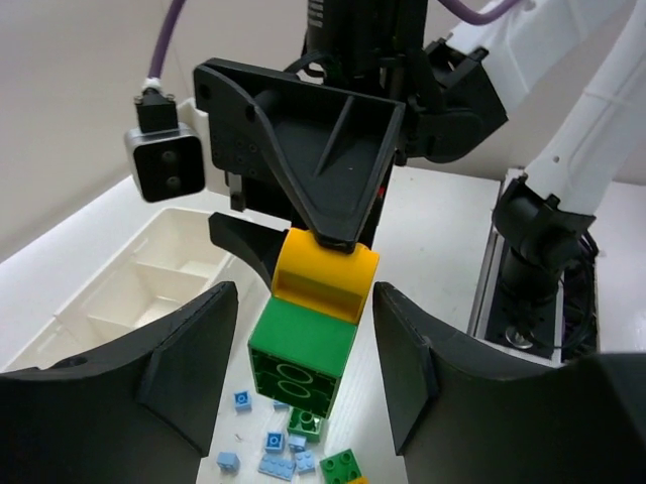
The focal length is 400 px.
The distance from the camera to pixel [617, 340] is 16.9 inches.
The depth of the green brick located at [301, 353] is 4.8 inches.
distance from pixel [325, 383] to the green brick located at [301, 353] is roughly 0.5 inches
